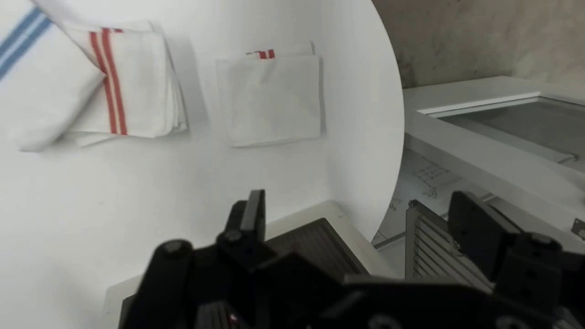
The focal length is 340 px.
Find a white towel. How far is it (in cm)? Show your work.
Position in the image: (268, 88)
Edges: (220, 104), (319, 89)
Size in pixels = √((319 - 220)² + (104 - 89)²) = 100 px
Real size ≈ 16.9 cm
Distance from the camera = focal length × real size / size in pixels = 340 × 16.9 / 100 = 57.5 cm
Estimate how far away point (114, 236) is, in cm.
56.8
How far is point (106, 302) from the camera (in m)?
0.588
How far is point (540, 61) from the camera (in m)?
1.819
